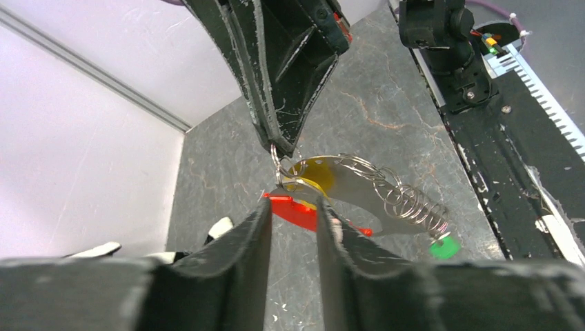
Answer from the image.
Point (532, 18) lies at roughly 18.0 inches from the camera.
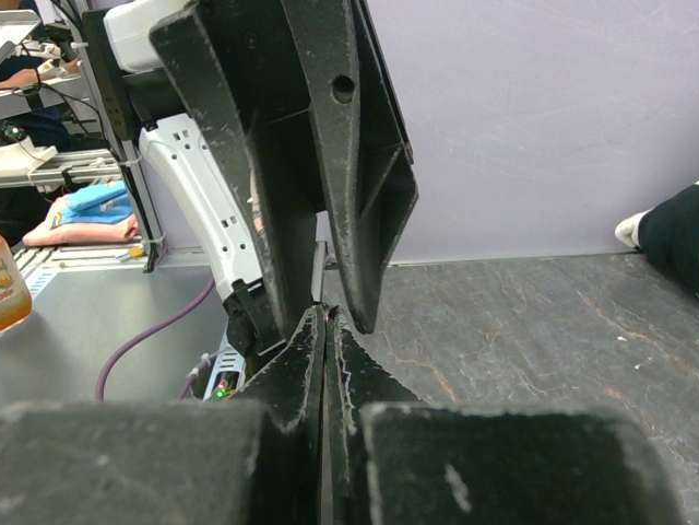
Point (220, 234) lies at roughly 18.7 inches from the camera.
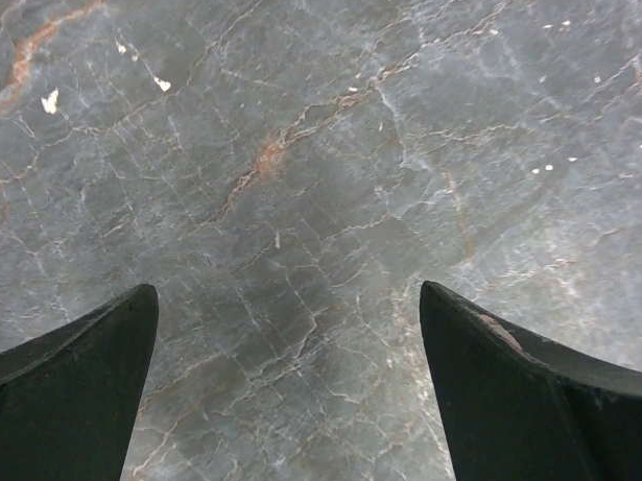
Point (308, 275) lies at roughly 7.7 inches from the camera.
